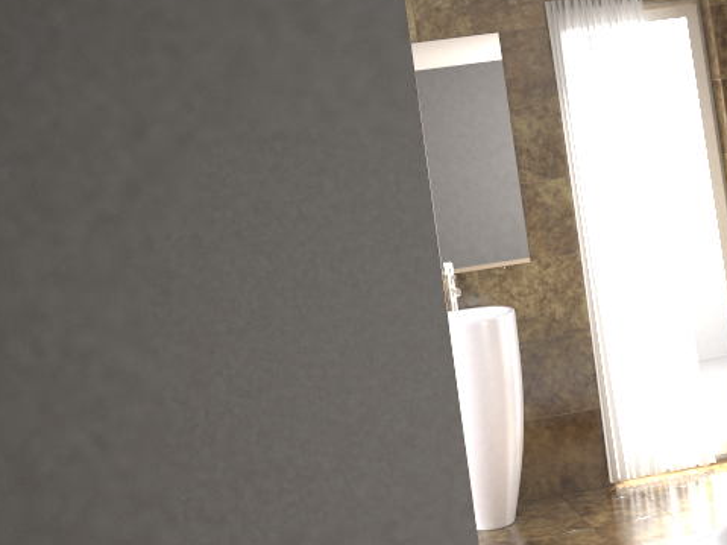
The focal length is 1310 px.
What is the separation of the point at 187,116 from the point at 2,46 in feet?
1.04

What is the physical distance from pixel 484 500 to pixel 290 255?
384 centimetres

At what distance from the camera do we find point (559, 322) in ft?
20.3

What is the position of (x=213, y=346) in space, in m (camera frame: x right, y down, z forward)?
(-0.24, 0.11, 2.18)

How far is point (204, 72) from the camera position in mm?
2143

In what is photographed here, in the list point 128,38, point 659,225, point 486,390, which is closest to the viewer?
point 128,38

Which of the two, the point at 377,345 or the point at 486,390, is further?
the point at 486,390

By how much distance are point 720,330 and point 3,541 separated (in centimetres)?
740

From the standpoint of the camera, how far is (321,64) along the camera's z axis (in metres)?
2.16

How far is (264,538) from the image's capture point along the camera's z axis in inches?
87.3

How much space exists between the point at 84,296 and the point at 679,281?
14.6ft

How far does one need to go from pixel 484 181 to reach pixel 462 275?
44cm

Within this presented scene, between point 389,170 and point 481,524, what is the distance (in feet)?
12.9

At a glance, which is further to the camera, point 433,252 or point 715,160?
point 715,160

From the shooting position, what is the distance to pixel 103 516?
7.17 feet

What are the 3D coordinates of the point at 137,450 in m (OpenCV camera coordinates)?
(-0.36, 0.27, 2.18)

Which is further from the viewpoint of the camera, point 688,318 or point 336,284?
point 688,318

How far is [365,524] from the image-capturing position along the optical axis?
7.33 feet

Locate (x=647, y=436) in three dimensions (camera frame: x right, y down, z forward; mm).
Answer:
(1307, 736, 6212)

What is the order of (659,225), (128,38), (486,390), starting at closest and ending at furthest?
(128,38) < (486,390) < (659,225)

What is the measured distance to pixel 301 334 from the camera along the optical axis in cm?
220

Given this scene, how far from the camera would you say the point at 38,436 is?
216cm

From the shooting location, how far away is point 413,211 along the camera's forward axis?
86.6 inches
